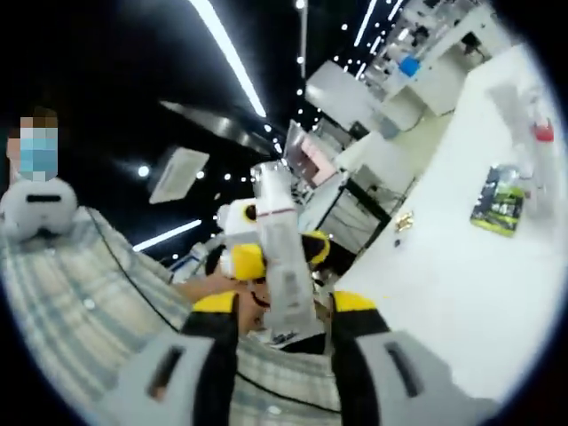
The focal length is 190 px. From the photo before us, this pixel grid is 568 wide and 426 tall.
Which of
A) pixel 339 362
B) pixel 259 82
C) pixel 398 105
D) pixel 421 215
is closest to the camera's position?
pixel 339 362

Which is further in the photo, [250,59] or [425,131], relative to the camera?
[250,59]

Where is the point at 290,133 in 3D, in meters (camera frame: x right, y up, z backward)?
(0.022, 0.274, -0.611)

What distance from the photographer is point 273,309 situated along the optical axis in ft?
0.346

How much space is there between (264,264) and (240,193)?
5.609 m

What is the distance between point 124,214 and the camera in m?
2.159

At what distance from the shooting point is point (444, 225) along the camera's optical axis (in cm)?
27.5

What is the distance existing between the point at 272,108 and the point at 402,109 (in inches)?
117.10

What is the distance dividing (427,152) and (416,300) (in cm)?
235.5

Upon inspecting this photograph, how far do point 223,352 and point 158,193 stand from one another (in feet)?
9.299

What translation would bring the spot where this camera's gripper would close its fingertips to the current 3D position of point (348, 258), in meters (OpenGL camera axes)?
(0.578, -0.378, -1.480)

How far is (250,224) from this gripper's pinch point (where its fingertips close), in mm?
117

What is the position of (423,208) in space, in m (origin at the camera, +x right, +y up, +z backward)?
(0.352, 0.009, -0.374)

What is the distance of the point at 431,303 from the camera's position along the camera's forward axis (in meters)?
0.197

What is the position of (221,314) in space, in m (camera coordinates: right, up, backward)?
(-0.031, -0.050, -0.077)

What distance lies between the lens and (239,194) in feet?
18.200

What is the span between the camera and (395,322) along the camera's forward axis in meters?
0.238

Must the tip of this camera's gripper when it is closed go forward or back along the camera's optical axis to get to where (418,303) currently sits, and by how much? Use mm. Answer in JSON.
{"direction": "forward", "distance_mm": 95}

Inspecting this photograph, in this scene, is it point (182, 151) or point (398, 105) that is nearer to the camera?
point (182, 151)

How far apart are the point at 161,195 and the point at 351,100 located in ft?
14.256

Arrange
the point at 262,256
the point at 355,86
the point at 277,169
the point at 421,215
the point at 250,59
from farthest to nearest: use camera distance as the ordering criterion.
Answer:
the point at 355,86 → the point at 250,59 → the point at 421,215 → the point at 277,169 → the point at 262,256

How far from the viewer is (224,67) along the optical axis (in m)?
1.910

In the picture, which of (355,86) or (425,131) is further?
(355,86)

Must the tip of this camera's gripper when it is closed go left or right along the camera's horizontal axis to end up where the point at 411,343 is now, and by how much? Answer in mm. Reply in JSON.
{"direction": "right", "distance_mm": 40}

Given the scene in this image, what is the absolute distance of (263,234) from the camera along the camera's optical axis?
119 mm

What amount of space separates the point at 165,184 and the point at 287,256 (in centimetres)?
276.2

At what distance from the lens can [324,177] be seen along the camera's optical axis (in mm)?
668
